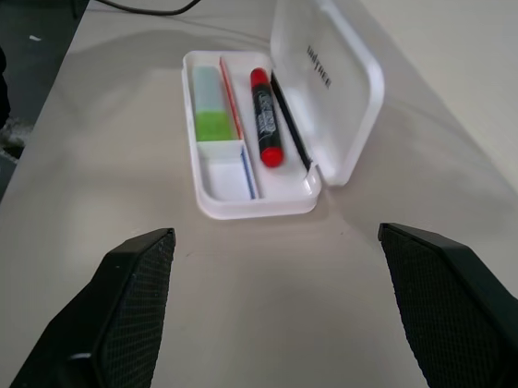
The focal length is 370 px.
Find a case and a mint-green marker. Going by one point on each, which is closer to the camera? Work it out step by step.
Case: pixel (327, 84), depth ~ 25.3 cm
Mint-green marker: pixel (212, 124), depth ~ 28.1 cm
Depths: 25.3 < 28.1
Closer: case
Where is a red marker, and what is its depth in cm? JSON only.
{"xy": [268, 131], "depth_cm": 28.1}
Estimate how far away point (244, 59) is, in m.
0.358
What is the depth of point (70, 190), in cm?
24.5
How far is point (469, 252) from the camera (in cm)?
7.4
